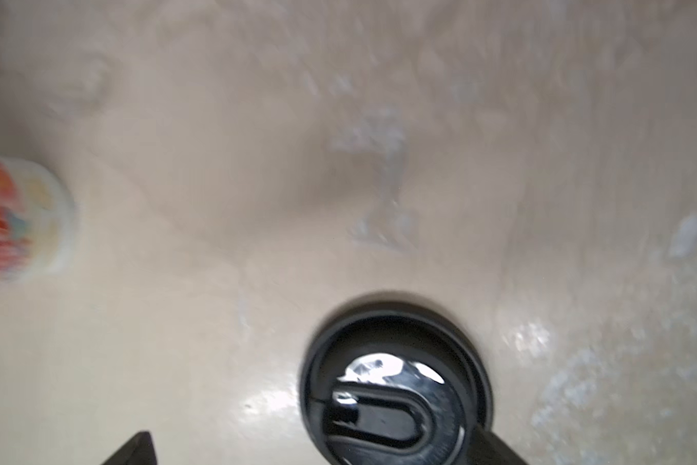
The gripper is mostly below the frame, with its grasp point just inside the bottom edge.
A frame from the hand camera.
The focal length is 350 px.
1. Along the approach axis only, how far from the fingertips to the black lid at (393, 382)?
52 mm
2. Which way to the black lid at (393, 382) from the tool tip, left or right?
Right
